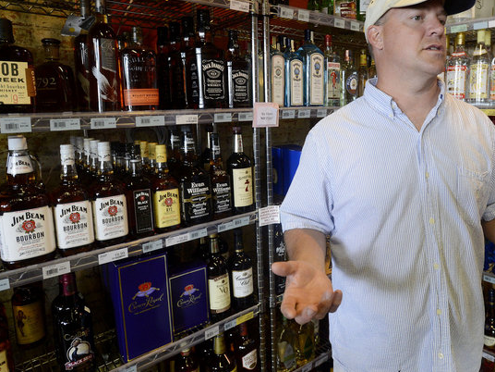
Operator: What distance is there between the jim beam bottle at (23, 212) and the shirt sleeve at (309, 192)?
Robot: approx 67.0cm
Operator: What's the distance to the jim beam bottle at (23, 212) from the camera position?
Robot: The depth is 100.0cm.
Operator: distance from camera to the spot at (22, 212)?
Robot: It's about 99.8cm away.
